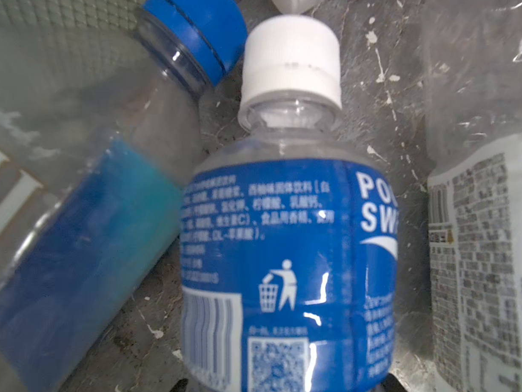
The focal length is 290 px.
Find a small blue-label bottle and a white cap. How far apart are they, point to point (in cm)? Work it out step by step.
Small blue-label bottle: pixel (290, 220), depth: about 5.9 cm
White cap: pixel (293, 47), depth: about 7.7 cm
Gap across the image: about 4.5 cm
Depth gap = 7.7 - 5.9 = 1.8 cm
Distance = sqrt(gap across the image^2 + depth gap^2) = sqrt(4.5^2 + 1.8^2) = 4.8 cm
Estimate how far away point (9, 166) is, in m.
0.07
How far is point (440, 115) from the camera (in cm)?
12.4
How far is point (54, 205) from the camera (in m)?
0.07
